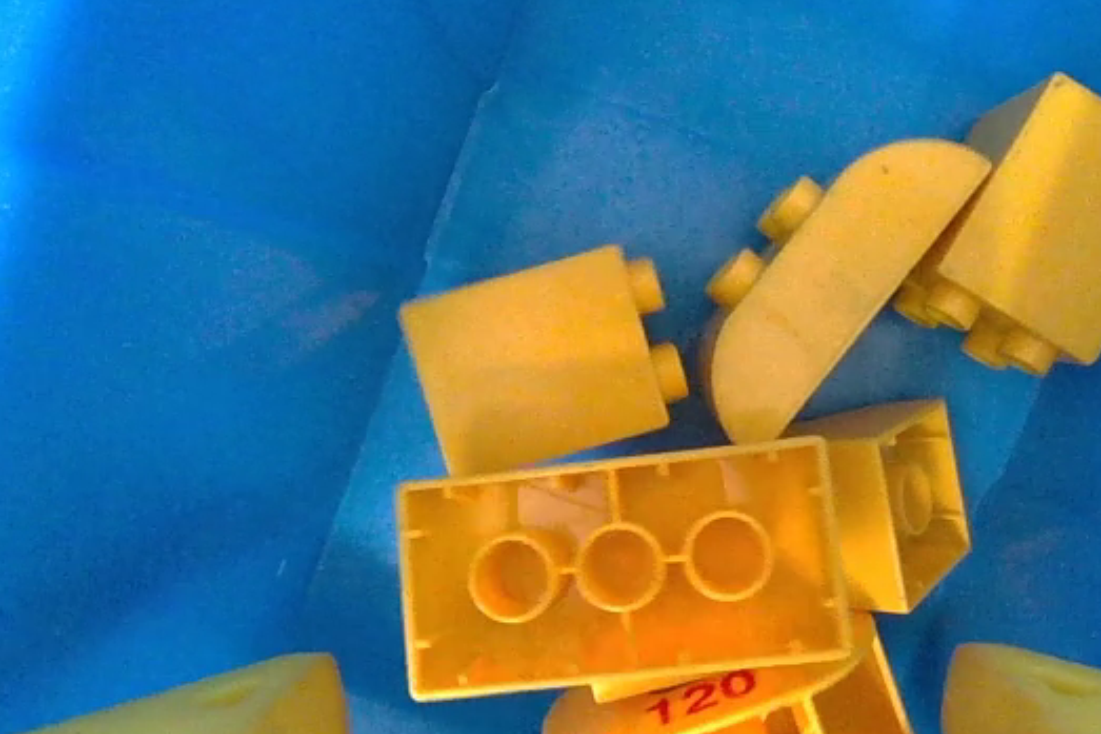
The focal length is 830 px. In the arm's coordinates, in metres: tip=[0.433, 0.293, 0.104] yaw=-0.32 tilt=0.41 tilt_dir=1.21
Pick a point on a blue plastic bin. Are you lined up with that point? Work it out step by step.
Blue plastic bin: at (215, 127)
Spot straight below the gripper: (644, 629)
Error right in the image ≈ -0.043 m
Error up in the image ≈ 0.062 m
Image right, in the arm's axes = (cos(yaw), sin(yaw)) = (cos(-0.32), sin(-0.32)) = (0.949, -0.315)
Image up, in the arm's axes = (-sin(yaw), cos(yaw)) = (0.315, 0.949)
Move = error right * image right + error up * image up = -0.043 * (0.949, -0.315) + 0.062 * (0.315, 0.949) = (-0.021, 0.072) m
Target = tip + move = (0.433, 0.293) + (-0.021, 0.072) = (0.412, 0.365) m
Distance to move = sqrt((-0.021)^2 + 0.072^2) = 0.075 m
Lined up (within 0.02 m)? 0.075 >= 0.02, so no
